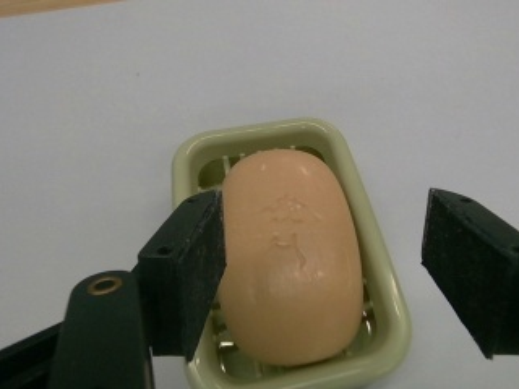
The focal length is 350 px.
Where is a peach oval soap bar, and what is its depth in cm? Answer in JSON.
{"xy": [292, 279], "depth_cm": 12.5}
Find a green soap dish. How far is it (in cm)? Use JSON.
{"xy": [221, 368], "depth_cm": 12.9}
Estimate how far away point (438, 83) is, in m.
0.239
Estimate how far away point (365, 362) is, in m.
0.126
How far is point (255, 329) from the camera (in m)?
0.124
